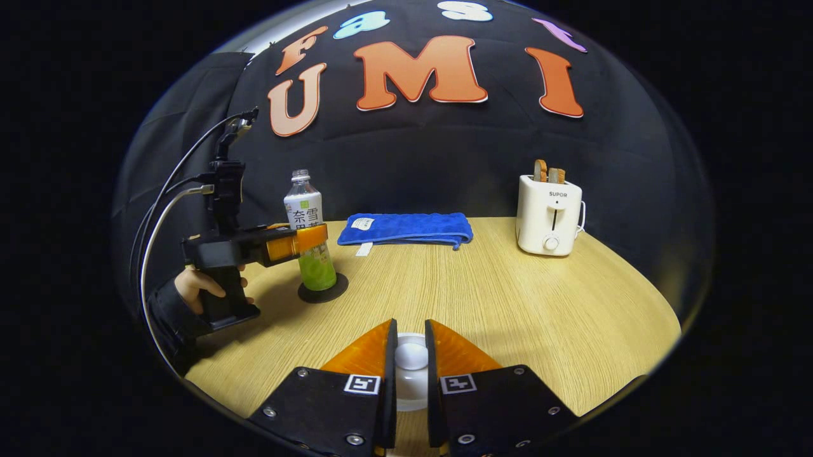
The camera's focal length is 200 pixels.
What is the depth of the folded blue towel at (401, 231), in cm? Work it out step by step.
Real size: about 34.9 cm
Edge pixels: (342, 231), (472, 231)
Size in the image = 472 - 342 = 130 px
Depth = focal length * real size / size in the image = 200 * 34.9 / 130 = 53.7 cm
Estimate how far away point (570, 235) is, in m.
0.312
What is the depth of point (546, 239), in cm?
33.5
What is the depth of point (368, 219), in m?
0.615
